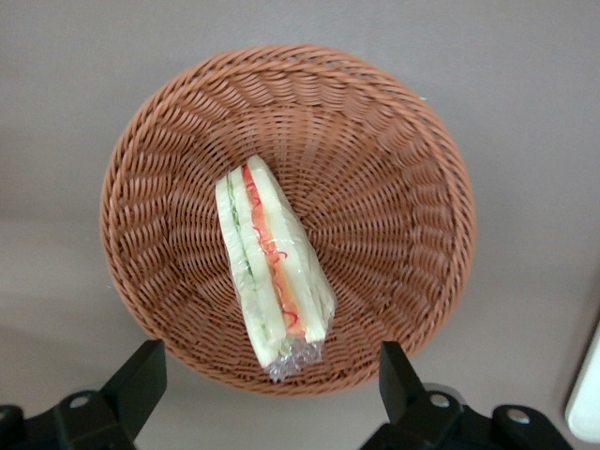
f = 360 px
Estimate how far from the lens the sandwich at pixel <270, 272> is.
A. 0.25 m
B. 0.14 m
A
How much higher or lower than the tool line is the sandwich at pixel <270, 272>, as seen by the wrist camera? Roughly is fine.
Up by 0.01 m
